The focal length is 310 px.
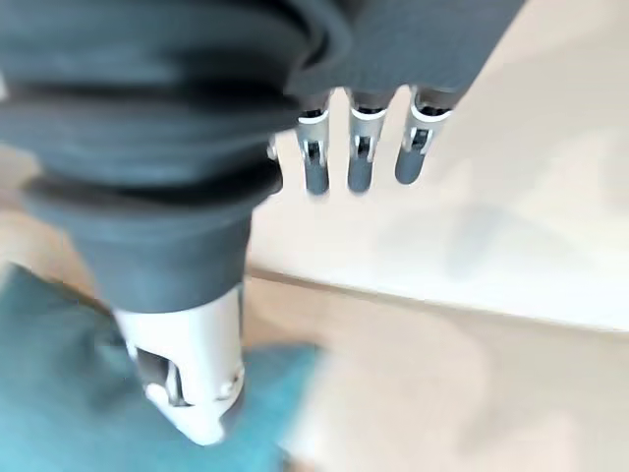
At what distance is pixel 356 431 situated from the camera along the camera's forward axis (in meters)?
0.284

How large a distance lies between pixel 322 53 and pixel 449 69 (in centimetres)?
3.4

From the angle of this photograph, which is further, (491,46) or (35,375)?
(35,375)

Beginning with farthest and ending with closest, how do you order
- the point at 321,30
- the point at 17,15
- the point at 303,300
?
the point at 303,300
the point at 321,30
the point at 17,15

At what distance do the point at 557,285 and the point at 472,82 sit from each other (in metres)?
0.157

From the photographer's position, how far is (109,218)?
0.048 meters

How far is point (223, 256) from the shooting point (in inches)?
2.39

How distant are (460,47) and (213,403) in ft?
0.360

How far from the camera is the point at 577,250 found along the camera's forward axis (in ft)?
0.535

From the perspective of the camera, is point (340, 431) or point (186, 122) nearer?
point (186, 122)

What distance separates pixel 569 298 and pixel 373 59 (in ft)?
0.617

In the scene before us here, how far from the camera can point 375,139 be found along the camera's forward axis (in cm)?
14.1

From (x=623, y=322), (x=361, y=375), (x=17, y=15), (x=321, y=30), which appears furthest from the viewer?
(x=361, y=375)

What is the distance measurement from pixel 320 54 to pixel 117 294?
0.204ft

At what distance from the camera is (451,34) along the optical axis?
6.6 cm

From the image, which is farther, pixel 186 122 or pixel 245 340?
pixel 245 340

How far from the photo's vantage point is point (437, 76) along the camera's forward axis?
0.256 ft

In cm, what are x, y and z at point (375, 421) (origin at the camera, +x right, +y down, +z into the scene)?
(6.7, 14.9, 27.4)

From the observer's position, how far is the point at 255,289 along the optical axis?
41.8 centimetres

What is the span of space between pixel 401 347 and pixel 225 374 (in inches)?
8.85

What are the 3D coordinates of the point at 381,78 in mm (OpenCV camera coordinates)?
(20, -43, 77)

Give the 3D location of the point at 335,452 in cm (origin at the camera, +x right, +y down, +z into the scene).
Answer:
(3.3, 18.9, 29.3)

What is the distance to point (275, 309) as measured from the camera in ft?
1.261
